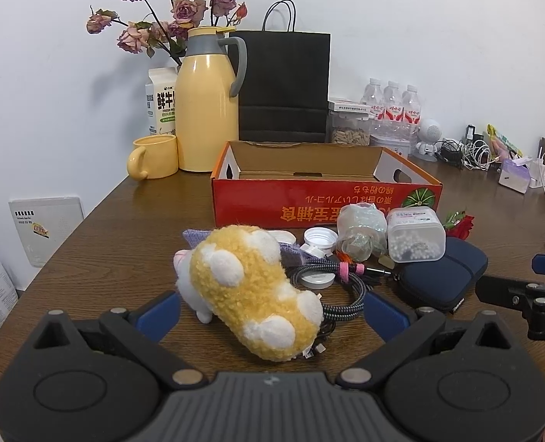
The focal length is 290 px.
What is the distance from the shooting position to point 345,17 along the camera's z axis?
2.153 ft

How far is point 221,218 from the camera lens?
36.8cm

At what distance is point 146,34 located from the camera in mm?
488

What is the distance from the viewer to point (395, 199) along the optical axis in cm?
36.8

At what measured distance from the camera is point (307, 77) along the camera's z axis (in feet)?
2.094

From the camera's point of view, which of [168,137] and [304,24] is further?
[304,24]

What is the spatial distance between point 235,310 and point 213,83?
47.9cm

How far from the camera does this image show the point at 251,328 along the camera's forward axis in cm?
16.8

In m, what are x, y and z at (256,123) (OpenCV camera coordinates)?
(-0.041, -0.242, 0.690)

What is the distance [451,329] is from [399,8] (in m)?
0.938

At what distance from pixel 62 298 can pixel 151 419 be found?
0.284 metres

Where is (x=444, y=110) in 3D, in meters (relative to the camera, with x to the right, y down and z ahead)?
(0.571, -0.368, 0.788)

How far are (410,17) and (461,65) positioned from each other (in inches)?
9.59

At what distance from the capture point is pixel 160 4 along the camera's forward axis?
1.984 ft

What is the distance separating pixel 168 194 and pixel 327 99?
47.3cm

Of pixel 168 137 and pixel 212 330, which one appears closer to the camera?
pixel 212 330

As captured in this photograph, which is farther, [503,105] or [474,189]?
[503,105]

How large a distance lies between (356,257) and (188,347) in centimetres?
20.1

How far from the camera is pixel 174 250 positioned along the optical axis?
13.20 inches

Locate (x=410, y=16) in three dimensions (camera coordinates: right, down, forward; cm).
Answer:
(42.2, -63.0, 64.4)

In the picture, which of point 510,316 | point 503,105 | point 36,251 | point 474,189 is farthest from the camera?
point 36,251

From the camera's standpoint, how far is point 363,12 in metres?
0.648

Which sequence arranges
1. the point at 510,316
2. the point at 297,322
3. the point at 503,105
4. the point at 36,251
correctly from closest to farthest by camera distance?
the point at 297,322 → the point at 510,316 → the point at 503,105 → the point at 36,251
